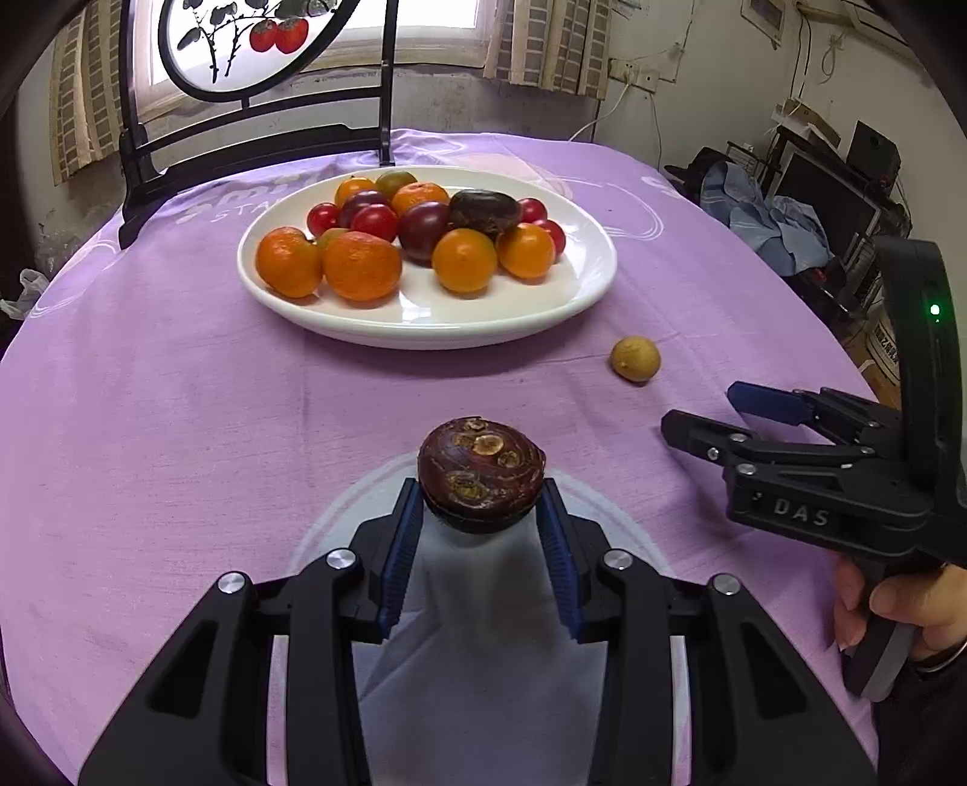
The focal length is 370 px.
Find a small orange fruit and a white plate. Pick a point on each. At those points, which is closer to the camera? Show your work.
Small orange fruit: at (465, 255), depth ≈ 19.2 cm
White plate: at (589, 252), depth ≈ 24.2 cm
Compare the depths: 19.2 < 24.2
Closer: small orange fruit
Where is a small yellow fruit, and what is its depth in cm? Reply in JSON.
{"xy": [636, 358], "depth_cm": 18.3}
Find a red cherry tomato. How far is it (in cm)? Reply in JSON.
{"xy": [378, 219], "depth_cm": 20.2}
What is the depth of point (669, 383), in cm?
19.9
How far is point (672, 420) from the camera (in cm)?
16.1
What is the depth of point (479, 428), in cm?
12.2
